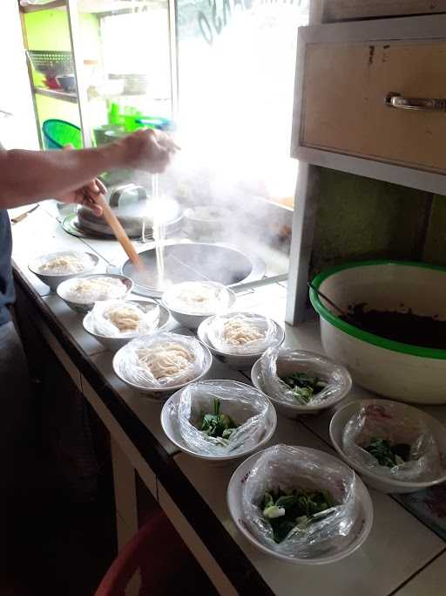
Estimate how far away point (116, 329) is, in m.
1.191
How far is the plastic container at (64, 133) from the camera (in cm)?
303.5
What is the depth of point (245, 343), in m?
1.076
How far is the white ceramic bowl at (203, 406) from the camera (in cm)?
84.3
